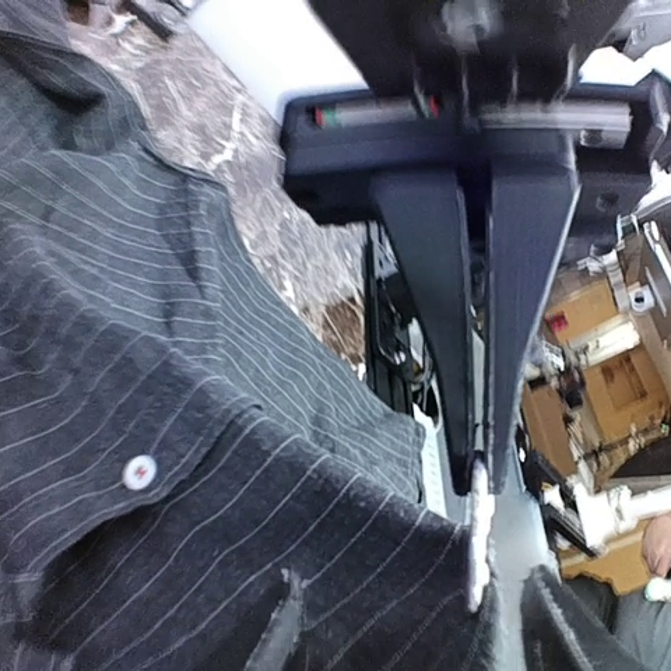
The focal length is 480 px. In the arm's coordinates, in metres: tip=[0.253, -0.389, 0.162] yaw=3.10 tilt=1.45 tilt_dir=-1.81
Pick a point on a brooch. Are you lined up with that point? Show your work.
Brooch: at (482, 552)
Where the gripper would land if it went straight down: (115, 631)
Gap right in the picture ≈ 0.015 m
Gap up in the picture ≈ 0.013 m
Picture right, in the arm's axes = (cos(yaw), sin(yaw)) = (cos(3.10), sin(3.10)) = (-0.999, 0.042)
Picture up, in the arm's axes = (-sin(yaw), cos(yaw)) = (-0.042, -0.999)
Move = gap right · picture right + gap up · picture up = 0.015 · (-0.999, 0.042) + 0.013 · (-0.042, -0.999) = (-0.016, -0.012) m
New position = tip + move = (0.253, -0.389) + (-0.016, -0.012) = (0.237, -0.401) m
Distance to move = √((-0.016)² + (-0.012)²) = 0.02000 m
Lined up (within 0.02 m)? 0.02000 ≥ 0.02, so no
